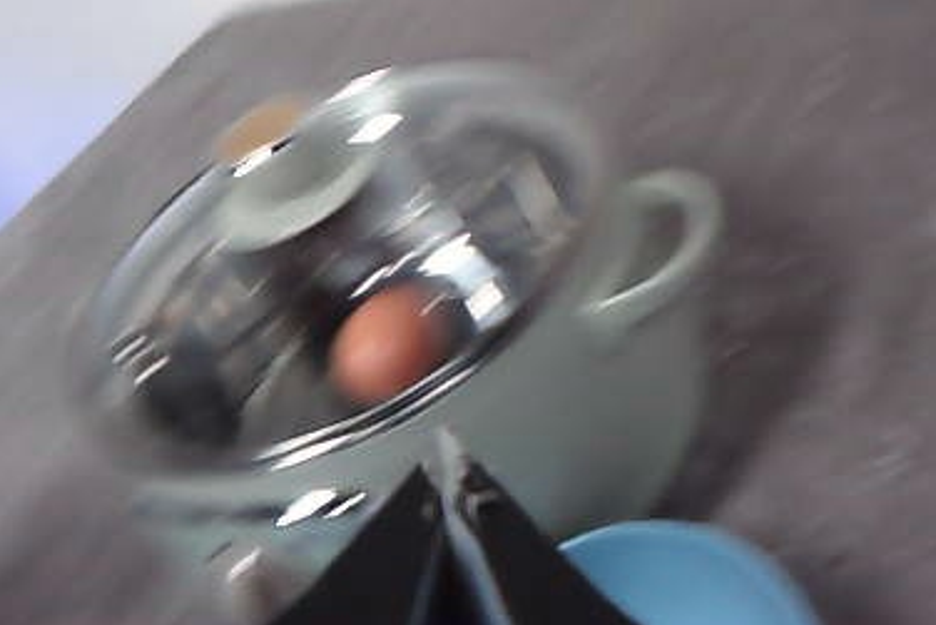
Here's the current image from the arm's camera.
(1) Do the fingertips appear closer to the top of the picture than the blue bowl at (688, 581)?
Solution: Yes.
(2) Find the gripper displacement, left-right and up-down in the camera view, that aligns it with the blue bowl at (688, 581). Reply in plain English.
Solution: Correction is 0.082 meters right and 0.165 meters down.
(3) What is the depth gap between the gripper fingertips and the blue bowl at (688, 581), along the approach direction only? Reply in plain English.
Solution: Something like 0.204 meters.
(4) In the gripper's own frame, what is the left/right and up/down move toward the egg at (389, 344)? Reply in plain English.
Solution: You'd move 0.025 meters left and 0.127 meters down.
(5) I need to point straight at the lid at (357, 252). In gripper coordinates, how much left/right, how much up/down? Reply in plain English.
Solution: Move the gripper 0.044 meters left and 0.115 meters down.
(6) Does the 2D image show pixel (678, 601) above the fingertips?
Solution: No.
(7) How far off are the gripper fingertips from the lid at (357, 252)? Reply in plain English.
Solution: About 0.413 meters.
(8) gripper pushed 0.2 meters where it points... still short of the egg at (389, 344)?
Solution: yes
